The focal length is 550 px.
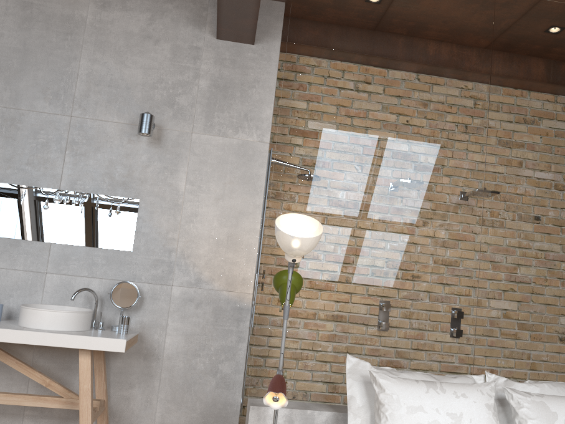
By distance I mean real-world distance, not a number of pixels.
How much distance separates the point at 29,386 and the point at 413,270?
2690 mm

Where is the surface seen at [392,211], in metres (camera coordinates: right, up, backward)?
(0.71, 0.00, -3.56)

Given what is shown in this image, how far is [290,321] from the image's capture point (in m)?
3.40

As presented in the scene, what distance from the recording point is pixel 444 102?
369 centimetres

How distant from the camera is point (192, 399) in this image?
3878 mm

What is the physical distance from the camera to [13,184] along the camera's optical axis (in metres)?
3.92

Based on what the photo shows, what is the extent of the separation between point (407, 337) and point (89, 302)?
2.18 meters

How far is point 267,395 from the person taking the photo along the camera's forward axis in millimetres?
2863

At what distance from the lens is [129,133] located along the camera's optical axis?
13.3ft

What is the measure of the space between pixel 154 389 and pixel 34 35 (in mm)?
2685

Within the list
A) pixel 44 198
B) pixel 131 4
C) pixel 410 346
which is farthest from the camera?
pixel 131 4

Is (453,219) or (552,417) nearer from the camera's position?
(552,417)

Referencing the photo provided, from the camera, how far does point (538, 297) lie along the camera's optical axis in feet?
11.8

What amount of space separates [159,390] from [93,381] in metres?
0.45

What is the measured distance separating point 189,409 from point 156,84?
2.36m

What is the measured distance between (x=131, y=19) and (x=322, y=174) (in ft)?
6.35

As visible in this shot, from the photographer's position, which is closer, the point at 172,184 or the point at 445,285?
the point at 445,285

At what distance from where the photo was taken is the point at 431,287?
11.6 ft

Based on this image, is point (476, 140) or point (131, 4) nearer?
point (476, 140)

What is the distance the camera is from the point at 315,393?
11.0ft

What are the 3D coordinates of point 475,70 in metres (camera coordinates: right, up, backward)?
(1.32, 0.97, -3.75)

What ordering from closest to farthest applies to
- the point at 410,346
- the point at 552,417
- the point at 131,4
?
the point at 552,417 → the point at 410,346 → the point at 131,4

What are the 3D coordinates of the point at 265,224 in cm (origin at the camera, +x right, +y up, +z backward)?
(-14, -10, -452)
